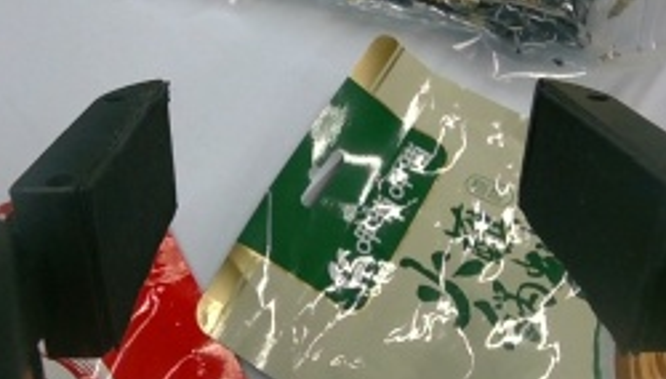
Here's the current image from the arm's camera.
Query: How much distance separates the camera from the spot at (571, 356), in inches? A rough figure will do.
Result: approximately 7 inches
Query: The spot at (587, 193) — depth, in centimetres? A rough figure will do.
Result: approximately 9 centimetres
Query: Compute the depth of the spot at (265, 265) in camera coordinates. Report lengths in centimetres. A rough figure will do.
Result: approximately 19 centimetres
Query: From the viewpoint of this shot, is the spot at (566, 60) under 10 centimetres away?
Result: nope
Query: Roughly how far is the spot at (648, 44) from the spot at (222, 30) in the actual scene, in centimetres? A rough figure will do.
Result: approximately 18 centimetres
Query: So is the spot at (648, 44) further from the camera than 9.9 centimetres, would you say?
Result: yep
